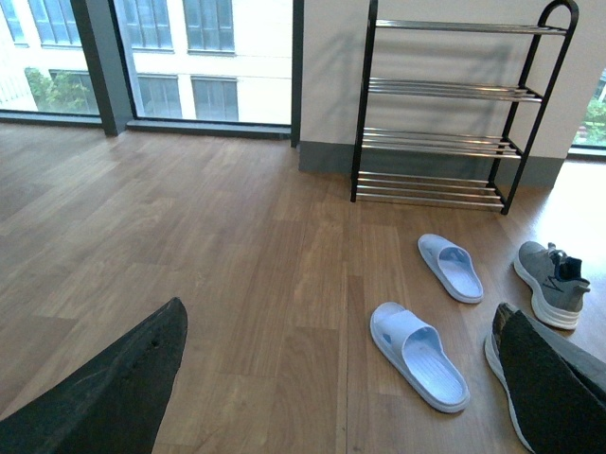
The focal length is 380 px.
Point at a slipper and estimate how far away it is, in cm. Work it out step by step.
Position in the image: (411, 344)
Edge pixels: (379, 307), (465, 406)
Span in pixels = √((465 - 379)² + (406 - 307)²) = 131 px
Real span ≈ 23.0 cm
Distance = focal length × real span / span in pixels = 380 × 23.0 / 131 = 66.7 cm
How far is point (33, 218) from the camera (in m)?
1.127
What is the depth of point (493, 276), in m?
0.906
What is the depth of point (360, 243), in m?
1.022
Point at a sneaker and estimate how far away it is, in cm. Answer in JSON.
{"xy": [552, 273], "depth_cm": 81.9}
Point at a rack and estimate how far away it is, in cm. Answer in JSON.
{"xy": [472, 193], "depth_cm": 126.6}
